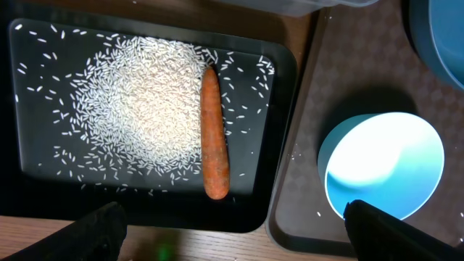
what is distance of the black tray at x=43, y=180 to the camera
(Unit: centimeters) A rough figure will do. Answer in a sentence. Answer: The z-distance from the camera to the black tray at x=43, y=180 is 25 cm.
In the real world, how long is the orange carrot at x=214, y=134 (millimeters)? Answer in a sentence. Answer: The actual length of the orange carrot at x=214, y=134 is close to 133 mm.
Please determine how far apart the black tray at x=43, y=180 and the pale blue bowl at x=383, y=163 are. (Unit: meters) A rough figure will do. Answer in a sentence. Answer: The black tray at x=43, y=180 and the pale blue bowl at x=383, y=163 are 0.38 m apart.
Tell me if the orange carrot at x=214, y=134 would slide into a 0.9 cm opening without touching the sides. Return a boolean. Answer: false
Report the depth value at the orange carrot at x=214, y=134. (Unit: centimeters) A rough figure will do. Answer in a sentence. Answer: The orange carrot at x=214, y=134 sits 23 cm from the camera.
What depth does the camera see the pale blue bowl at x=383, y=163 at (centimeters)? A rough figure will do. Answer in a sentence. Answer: The pale blue bowl at x=383, y=163 lies at roughly 27 cm from the camera.
